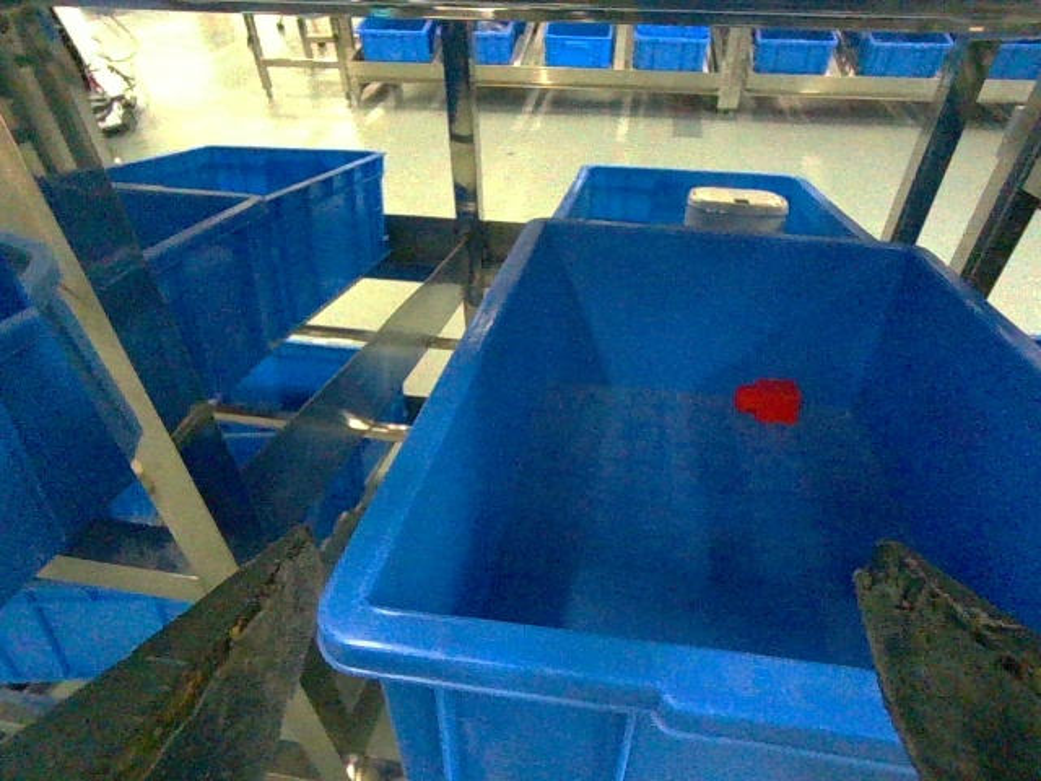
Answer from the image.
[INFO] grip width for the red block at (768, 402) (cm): 4
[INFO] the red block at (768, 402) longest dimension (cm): 6
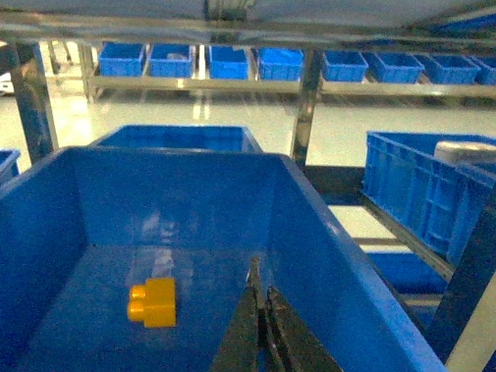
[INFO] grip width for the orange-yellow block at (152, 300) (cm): 6
